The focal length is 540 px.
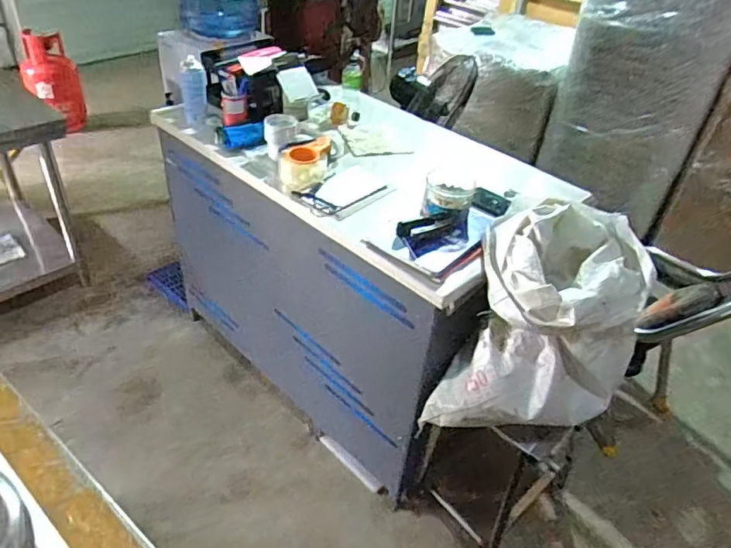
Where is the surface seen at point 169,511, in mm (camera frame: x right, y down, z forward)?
(-540, 655, 1480)

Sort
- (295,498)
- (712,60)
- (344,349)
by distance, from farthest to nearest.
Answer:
1. (712,60)
2. (295,498)
3. (344,349)

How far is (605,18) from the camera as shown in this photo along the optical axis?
7.271 feet

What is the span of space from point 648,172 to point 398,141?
1.546m

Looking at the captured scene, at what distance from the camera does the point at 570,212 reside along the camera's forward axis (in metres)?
1.138

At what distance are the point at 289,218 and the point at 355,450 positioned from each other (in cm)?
75.0

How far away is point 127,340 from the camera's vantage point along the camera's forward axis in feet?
6.988

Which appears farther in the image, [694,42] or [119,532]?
[694,42]

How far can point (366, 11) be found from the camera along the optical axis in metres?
1.948

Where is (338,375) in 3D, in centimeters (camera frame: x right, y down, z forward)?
(-7.5, 28.4, 150.4)

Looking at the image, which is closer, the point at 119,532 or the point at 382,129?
the point at 119,532

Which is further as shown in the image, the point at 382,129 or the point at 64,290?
the point at 64,290

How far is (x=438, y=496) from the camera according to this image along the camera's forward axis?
1536mm

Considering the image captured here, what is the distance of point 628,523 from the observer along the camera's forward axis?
5.305ft

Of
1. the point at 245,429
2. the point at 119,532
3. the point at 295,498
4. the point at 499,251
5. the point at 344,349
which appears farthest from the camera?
the point at 245,429

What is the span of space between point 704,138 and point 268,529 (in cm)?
222.6

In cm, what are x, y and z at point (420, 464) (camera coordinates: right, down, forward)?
(15.9, 54.7, 154.2)

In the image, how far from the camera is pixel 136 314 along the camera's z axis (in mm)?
2265

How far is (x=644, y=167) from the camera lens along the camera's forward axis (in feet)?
8.357

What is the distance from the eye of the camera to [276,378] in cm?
176.8

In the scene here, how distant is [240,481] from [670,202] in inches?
87.58

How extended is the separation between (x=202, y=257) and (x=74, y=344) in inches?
27.87

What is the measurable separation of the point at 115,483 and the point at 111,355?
2.198 ft
